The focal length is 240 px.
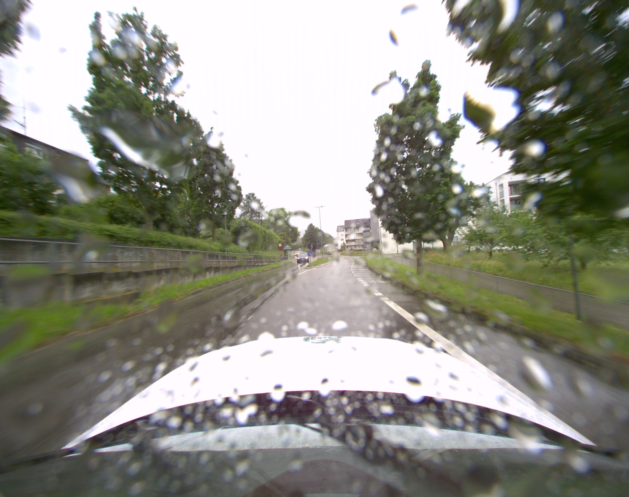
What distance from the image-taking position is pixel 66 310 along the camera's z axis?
5623 mm

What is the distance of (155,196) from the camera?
15109 mm

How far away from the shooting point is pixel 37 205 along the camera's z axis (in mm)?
12398

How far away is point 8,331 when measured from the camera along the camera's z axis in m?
4.37

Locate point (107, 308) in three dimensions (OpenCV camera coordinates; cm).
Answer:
(-570, 163, 635)

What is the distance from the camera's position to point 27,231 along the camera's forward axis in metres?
7.78

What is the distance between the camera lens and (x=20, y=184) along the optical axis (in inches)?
453

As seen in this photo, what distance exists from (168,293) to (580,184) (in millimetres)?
11327

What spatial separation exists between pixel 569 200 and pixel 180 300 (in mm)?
10695

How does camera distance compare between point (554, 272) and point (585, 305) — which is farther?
point (554, 272)

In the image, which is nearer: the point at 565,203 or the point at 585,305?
the point at 565,203

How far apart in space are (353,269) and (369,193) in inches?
260

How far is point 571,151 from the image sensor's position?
3.29 meters

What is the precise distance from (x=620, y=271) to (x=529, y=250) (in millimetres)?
4351

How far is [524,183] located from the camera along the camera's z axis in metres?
4.74

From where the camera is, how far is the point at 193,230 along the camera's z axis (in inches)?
1091

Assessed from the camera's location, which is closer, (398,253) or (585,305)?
(585,305)

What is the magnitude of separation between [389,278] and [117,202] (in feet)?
64.0

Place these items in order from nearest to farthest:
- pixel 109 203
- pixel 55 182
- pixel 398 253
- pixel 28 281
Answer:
pixel 28 281 < pixel 55 182 < pixel 109 203 < pixel 398 253

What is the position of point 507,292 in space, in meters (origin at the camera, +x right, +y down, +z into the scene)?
(10.77, 2.54, 13.46)

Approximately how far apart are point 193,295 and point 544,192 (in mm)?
11184

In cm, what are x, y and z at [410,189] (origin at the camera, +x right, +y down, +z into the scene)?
(458, -284, 1177)

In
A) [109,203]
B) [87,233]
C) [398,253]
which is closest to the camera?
[87,233]
